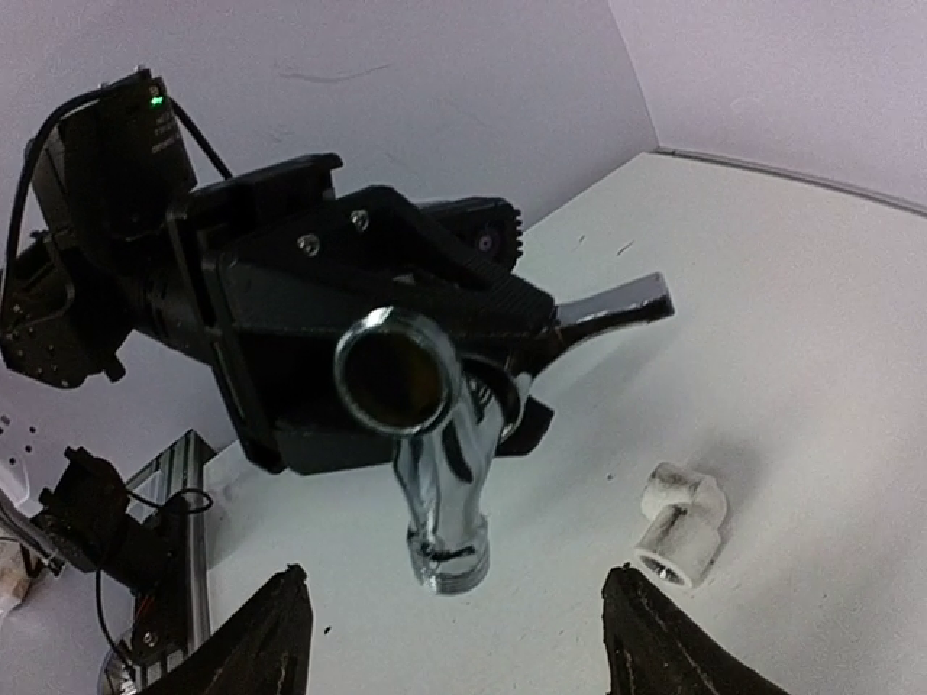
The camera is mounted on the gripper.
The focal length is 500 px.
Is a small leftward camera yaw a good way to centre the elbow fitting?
No
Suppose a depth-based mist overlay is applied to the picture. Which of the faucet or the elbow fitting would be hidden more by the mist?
The elbow fitting
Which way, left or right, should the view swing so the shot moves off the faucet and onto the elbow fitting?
Right
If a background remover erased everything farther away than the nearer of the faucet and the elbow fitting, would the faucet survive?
Yes
